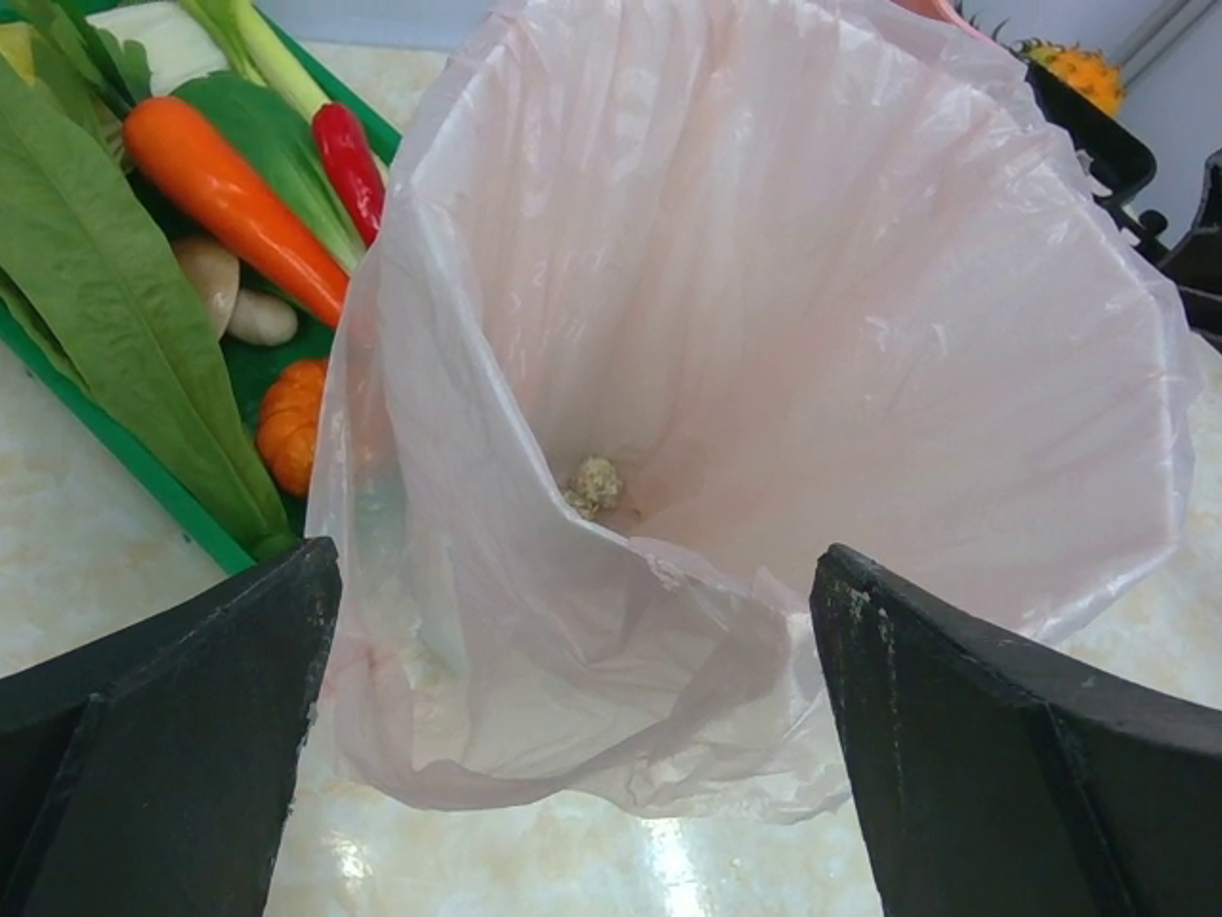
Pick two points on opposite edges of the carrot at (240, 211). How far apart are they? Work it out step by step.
True size ≈ 3.5 cm
Edge pixels: (216, 236), (266, 186)
Size in the image = sqrt((266 - 216)^2 + (236 - 186)^2) = 71 px
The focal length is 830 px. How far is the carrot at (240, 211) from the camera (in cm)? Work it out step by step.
Depth = focal length * true size / size in the image = 830 * 3.5 / 71 = 40.9 cm
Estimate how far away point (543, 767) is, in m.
0.213
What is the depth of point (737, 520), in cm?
38.3
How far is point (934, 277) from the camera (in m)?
0.287
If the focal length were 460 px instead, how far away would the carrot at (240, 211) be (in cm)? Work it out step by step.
Depth = focal length * true size / size in the image = 460 * 3.5 / 71 = 22.7 cm
